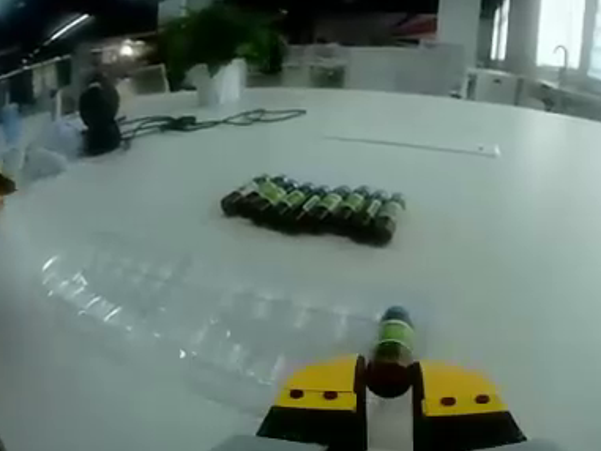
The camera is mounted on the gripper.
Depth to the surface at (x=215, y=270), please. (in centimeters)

24.6 centimeters.

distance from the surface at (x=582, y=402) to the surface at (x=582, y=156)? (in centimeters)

51.9 centimeters.

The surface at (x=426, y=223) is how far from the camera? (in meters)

0.278 meters.

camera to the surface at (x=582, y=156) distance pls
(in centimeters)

41.5 centimeters.

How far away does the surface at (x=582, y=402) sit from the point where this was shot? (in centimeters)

10.1 centimeters.

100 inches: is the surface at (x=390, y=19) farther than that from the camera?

Yep.

